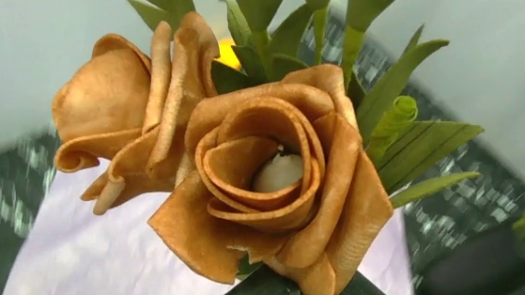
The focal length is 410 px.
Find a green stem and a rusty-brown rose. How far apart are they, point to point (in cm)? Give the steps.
Green stem: pixel (353, 35), depth ≈ 10.0 cm
Rusty-brown rose: pixel (303, 226), depth ≈ 8.5 cm
Difference across the image ≈ 4.7 cm
Depth difference = 10.0 - 8.5 = 1.5 cm
Total distance = sqrt(difference across the image^2 + depth difference^2) = sqrt(4.7^2 + 1.5^2) = 4.9 cm
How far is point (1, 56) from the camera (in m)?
0.490
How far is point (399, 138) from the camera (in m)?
0.112
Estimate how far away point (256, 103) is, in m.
0.079
